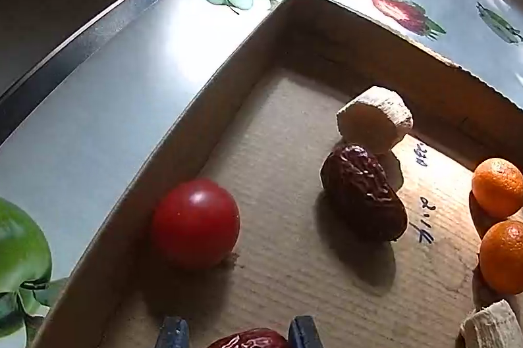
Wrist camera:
[request] Compared with the cherry tomato near [198, 216], which side edge of the frame is the pale chunk near [495, 341] farther from, right or left?
[reply] Left.
[request] Tap the cherry tomato near [198, 216] on its left side, camera view. Does the cherry tomato near [198, 216] end up farther or closer, relative to the pale chunk near [495, 341]?
[reply] Closer.
[request] Plotting raw top-origin pixel (x, y) centers on a standard y-up chart, which point sits nearer the chart's bottom, the pale chunk near [495, 341] or the cherry tomato near [198, 216]?
[reply] The cherry tomato.
[request] Starting a slow downward pan at the top of the picture, which would a viewer see before the other: the pale chunk near [495, 341] or the cherry tomato near [198, 216]?
[reply] The cherry tomato.
